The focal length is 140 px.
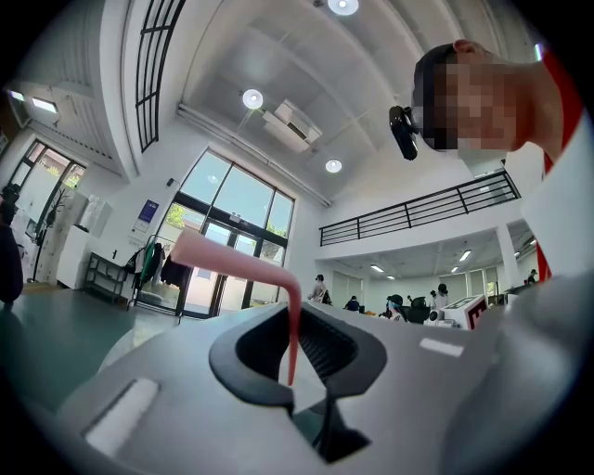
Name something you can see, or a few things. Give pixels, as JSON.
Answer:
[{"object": "straw", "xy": [236, 265]}]

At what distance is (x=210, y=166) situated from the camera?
339.7cm

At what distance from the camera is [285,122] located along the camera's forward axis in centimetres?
324.1

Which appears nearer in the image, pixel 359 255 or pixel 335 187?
pixel 359 255

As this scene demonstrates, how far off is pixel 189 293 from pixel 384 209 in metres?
5.56

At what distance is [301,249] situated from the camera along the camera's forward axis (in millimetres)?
4649

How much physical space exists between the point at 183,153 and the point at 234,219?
219.1cm

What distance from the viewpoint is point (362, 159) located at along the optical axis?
15.524 feet

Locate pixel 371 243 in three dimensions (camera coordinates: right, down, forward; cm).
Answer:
(216.7, 23.2, 368.7)

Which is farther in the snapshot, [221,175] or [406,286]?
[406,286]

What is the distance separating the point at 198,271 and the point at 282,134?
4.26m

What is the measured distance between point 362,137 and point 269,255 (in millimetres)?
5053

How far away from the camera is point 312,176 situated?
5640mm

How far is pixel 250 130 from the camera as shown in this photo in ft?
12.98

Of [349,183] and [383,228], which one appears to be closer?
[383,228]

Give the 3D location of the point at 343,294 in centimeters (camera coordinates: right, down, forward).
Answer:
(224.5, 274.6, 601.2)

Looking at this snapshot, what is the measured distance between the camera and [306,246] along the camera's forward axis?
15.870 ft

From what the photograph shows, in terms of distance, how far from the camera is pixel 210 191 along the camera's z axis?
331.1 cm
